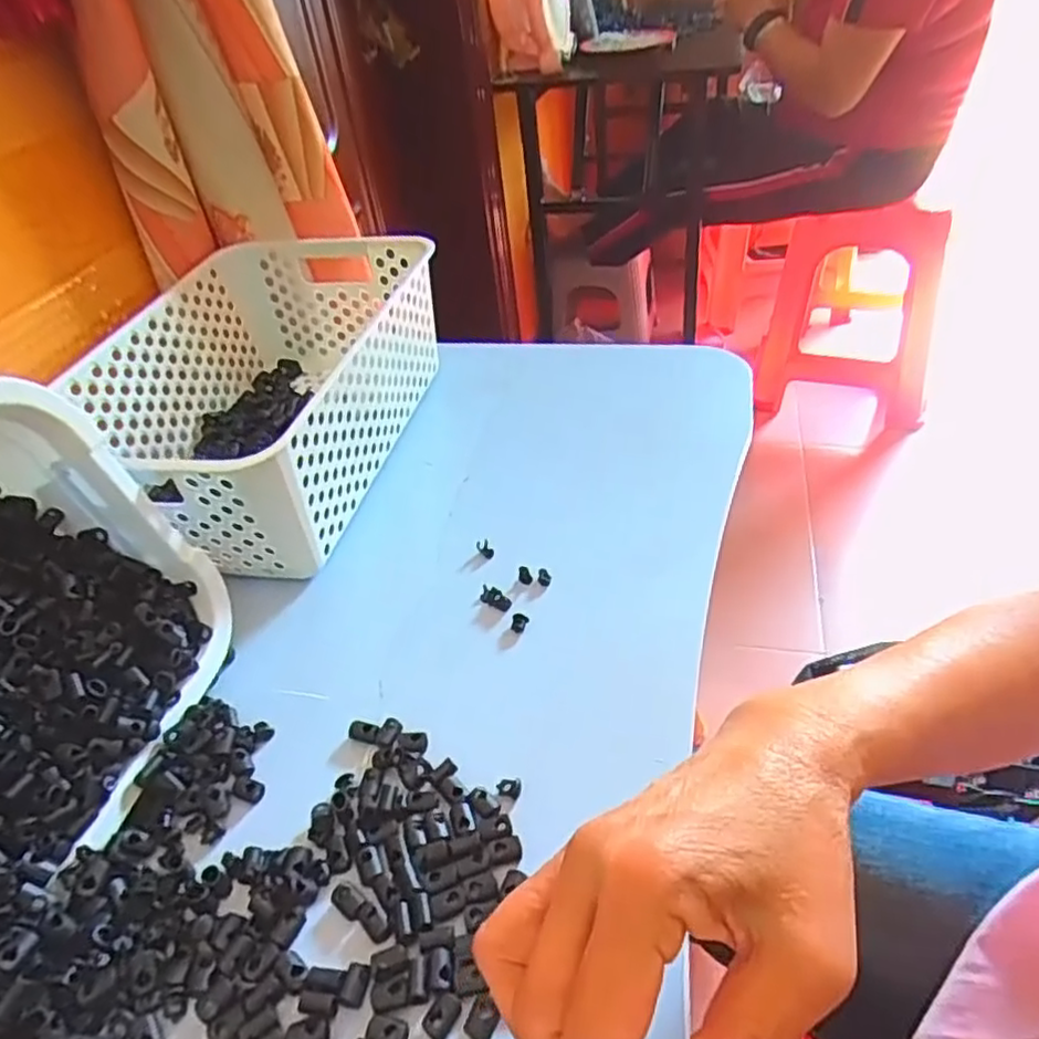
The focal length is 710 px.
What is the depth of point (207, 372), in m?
0.503
